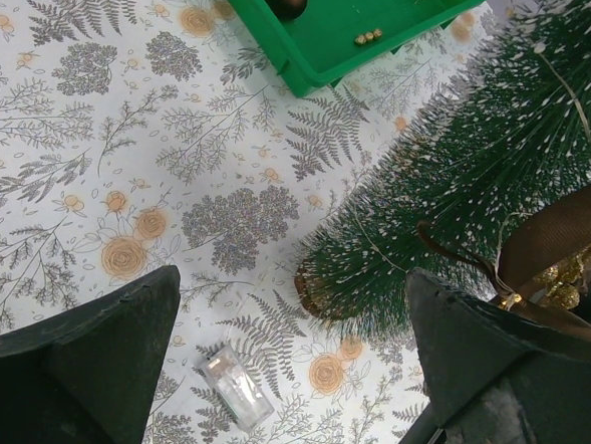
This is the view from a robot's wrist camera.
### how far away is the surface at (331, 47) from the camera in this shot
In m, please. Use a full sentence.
The surface at (331, 47) has a depth from the camera of 0.523 m.

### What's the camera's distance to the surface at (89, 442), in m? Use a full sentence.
Seen from the camera, the surface at (89, 442) lies at a depth of 0.085 m.

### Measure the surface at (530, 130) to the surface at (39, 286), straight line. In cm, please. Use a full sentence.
A string stretched from the surface at (530, 130) to the surface at (39, 286) would measure 37.8 cm.

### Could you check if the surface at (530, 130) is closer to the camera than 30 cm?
yes

